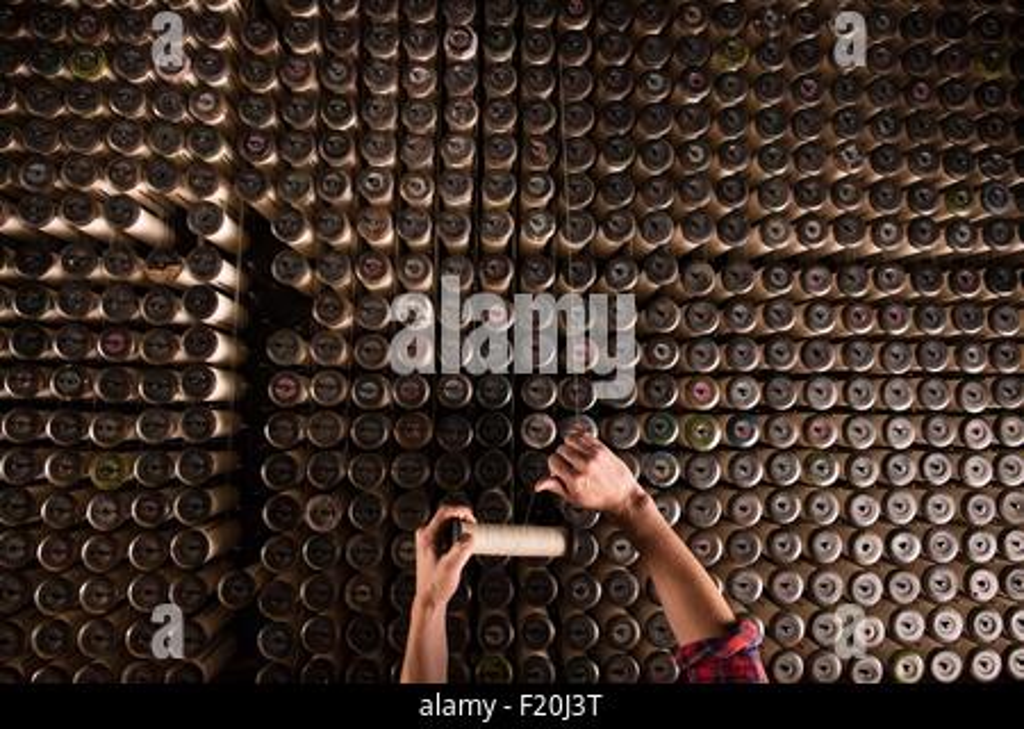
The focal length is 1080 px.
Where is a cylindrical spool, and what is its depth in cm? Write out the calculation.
Location: (513, 538)
Edges: (451, 534), (567, 545)
Size in the image = sqrt((567 - 451)^2 + (545 - 534)^2) = 117 px
Real size: about 19.7 cm
Distance = focal length * real size / size in the image = 1080 * 19.7 / 117 = 181.8 cm
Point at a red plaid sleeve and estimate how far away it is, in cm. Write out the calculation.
Location: (724, 657)
Edges: (679, 668), (756, 650)
Size in the image = sqrt((756 - 679)^2 + (668 - 650)^2) = 79 px
Real size: about 12.6 cm
Distance = focal length * real size / size in the image = 1080 * 12.6 / 79 = 172.3 cm
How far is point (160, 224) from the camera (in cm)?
209.1
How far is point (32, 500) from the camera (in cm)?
198.2
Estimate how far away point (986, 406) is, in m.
2.114
